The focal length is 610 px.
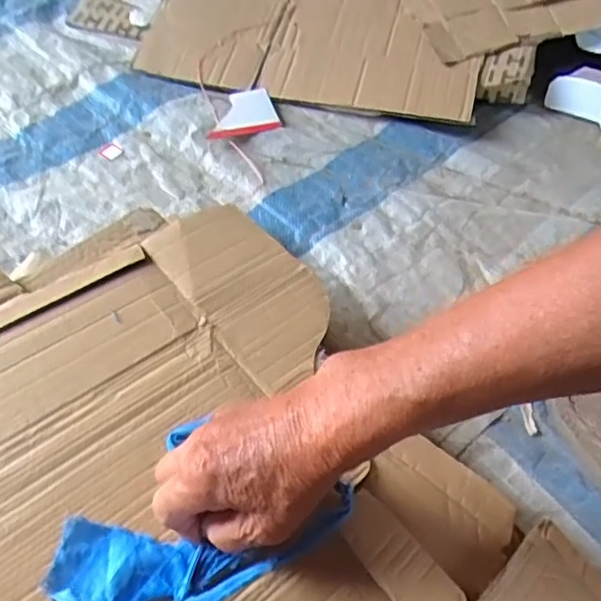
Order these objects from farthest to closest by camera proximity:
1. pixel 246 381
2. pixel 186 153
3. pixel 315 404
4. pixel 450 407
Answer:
pixel 186 153 → pixel 246 381 → pixel 315 404 → pixel 450 407

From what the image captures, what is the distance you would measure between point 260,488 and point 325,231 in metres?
0.422

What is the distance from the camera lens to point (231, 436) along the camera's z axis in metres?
0.360

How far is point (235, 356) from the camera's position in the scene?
19.88 inches

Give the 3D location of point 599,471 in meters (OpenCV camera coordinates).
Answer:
(0.264, 0.151, 0.540)

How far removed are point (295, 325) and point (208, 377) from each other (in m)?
0.093

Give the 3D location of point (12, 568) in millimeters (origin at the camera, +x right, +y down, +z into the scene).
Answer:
(-182, 170, 387)

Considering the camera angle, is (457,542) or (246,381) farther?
(246,381)

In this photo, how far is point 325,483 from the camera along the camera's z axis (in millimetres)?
340

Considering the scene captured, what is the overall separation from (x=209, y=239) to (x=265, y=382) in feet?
0.536

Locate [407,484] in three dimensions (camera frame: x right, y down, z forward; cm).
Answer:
(8.2, 14.0, 46.5)

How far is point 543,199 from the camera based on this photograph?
0.767 m

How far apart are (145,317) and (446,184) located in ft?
1.472

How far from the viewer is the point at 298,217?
732 millimetres

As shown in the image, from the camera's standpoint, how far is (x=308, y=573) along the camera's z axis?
411 mm

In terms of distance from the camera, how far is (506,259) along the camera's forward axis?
28.23 inches

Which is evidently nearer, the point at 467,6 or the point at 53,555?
the point at 53,555

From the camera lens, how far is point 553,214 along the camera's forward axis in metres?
0.753

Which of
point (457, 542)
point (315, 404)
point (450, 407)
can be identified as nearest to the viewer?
point (450, 407)

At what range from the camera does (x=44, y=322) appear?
49.9 centimetres

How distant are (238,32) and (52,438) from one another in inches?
28.92

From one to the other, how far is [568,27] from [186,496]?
0.844 meters
